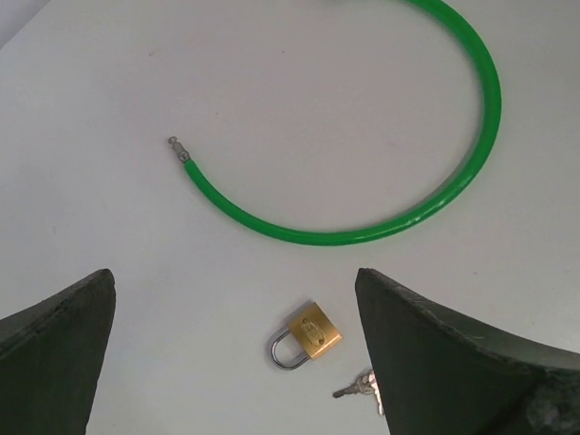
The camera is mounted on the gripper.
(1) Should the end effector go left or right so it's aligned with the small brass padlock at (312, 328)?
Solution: Right, no doubt.
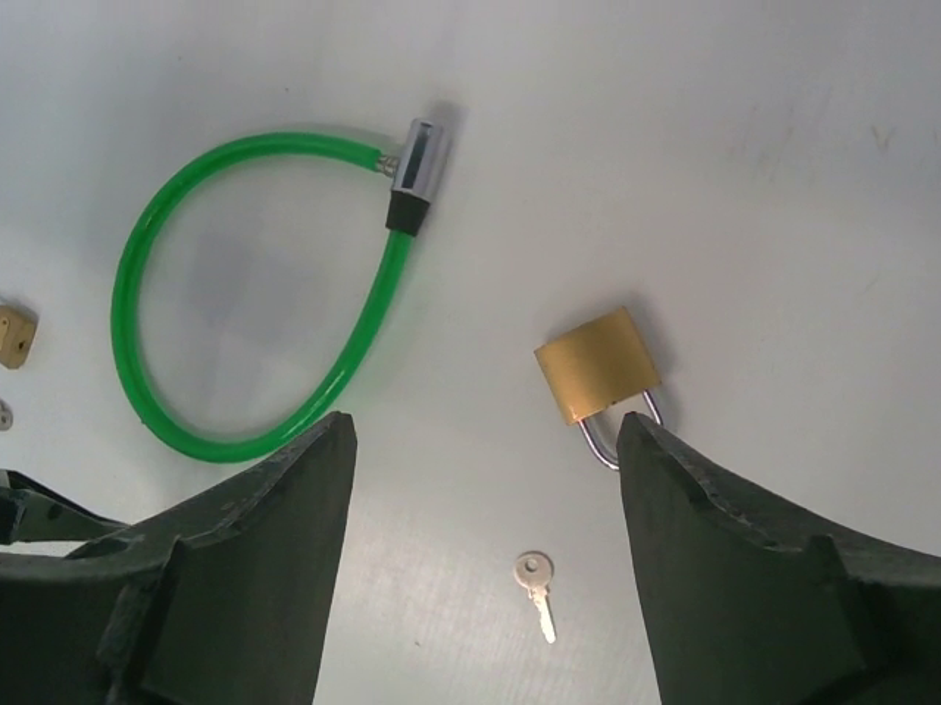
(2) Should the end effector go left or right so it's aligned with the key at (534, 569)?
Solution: Right, no doubt.
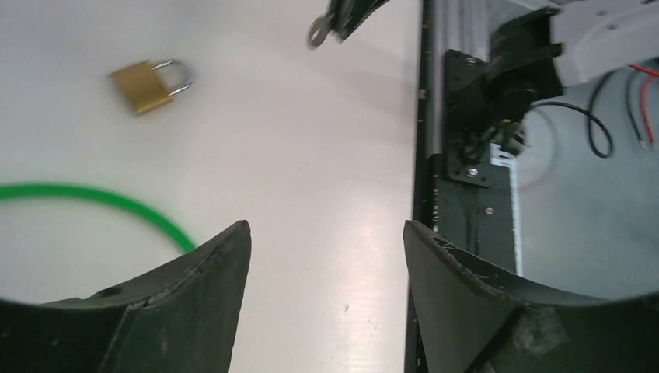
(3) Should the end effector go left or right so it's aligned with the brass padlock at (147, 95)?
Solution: Left, no doubt.
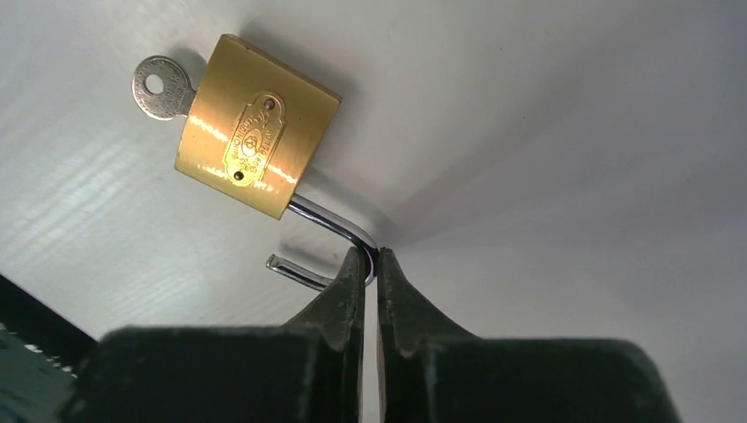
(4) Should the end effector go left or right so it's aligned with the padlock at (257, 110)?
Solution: Left, no doubt.
